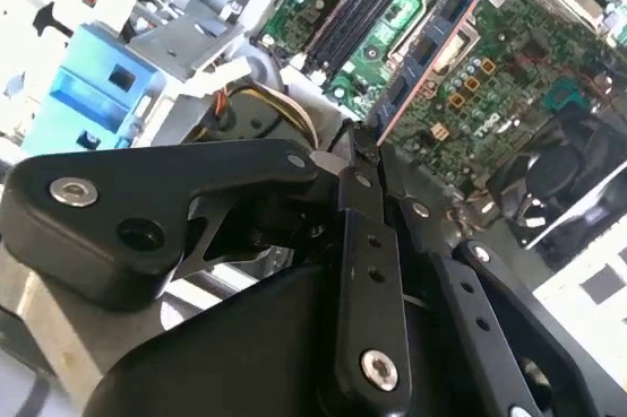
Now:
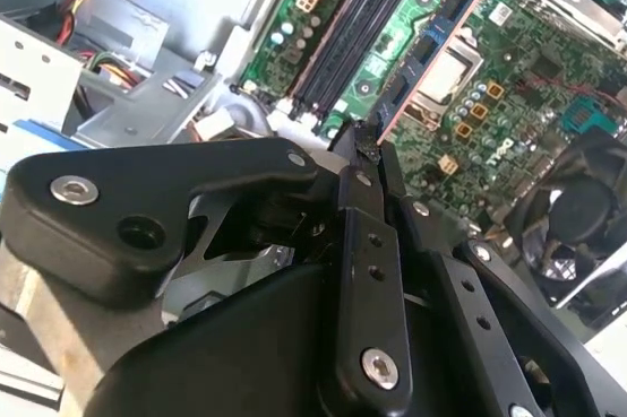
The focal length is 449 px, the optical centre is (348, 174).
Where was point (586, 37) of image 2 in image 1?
[571, 19]
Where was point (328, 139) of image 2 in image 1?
[333, 98]
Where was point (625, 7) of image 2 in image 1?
[607, 2]
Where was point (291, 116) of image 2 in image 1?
[303, 71]
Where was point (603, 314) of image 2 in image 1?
[565, 258]
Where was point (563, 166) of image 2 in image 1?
[541, 136]
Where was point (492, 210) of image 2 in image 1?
[475, 178]
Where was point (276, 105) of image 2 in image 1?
[290, 61]
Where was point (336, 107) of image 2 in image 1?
[344, 68]
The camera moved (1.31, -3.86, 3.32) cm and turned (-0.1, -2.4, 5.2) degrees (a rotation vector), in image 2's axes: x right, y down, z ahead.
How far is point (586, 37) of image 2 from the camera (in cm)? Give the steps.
Same point in image 1: (571, 19)
Lens distortion: small
Without the rotation = (571, 19) rotated by (0.1, 2.4, -5.2) degrees = (580, -6)
Shift in y = -6 - 37 = -43 px
Pixels from centre = -6 - 174 = -180 px
Depth = (focal length × move down - pixels from centre × move ahead) / shift = (449 × (-3.86) - (-180) × 3.32) / (-43) = (-1733.14 - (-597.6)) / (-43) = -1135.54 / (-43) = 26.4 cm
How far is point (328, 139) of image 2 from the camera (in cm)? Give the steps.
Same point in image 1: (333, 98)
Lens distortion: small
Without the rotation = (333, 98) rotated by (0.1, 2.4, -5.2) degrees = (345, 98)
Shift in y = 98 - 139 = -41 px
Pixels from centre = 98 - 174 = -76 px
Depth = (focal length × move down - pixels from centre × move ahead) / shift = (449 × (-3.86) - (-76) × 3.32) / (-41) = (-1733.14 - (-252.32)) / (-41) = -1480.82 / (-41) = 36.1 cm
